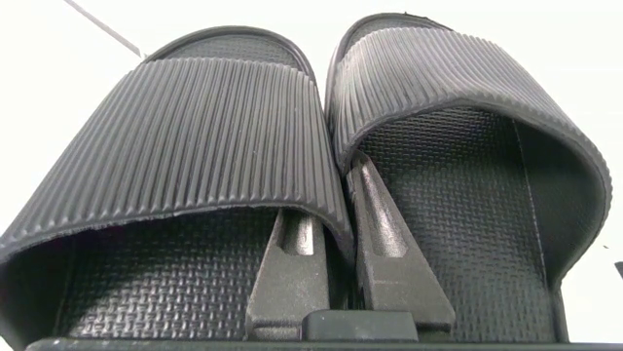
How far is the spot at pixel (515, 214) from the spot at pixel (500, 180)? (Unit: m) Around 0.02 m.
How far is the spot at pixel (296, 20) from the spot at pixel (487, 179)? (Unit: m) Around 0.34 m.
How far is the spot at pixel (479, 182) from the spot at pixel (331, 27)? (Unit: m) Around 0.32 m.
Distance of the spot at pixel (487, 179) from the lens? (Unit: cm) Around 16 cm.
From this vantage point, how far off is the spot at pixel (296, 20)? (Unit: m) Around 0.41 m.
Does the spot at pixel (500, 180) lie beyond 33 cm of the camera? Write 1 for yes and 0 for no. 0
